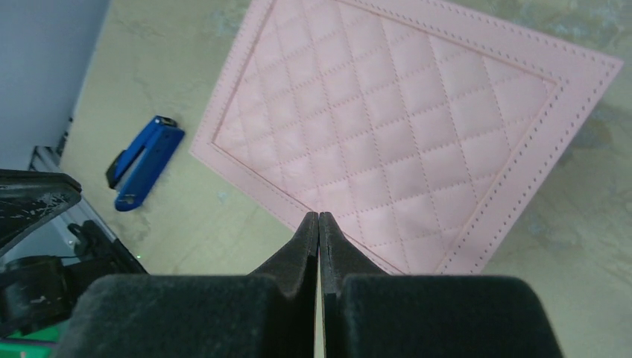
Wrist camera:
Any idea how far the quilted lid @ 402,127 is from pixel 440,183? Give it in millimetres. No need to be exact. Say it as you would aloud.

Forty-one millimetres

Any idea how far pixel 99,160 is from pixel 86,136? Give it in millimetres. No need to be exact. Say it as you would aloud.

Fifty-two millimetres

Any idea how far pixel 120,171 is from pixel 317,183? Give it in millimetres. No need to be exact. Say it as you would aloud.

Three hundred fifty-three millimetres

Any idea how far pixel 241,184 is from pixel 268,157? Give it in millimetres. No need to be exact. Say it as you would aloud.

Thirty-one millimetres

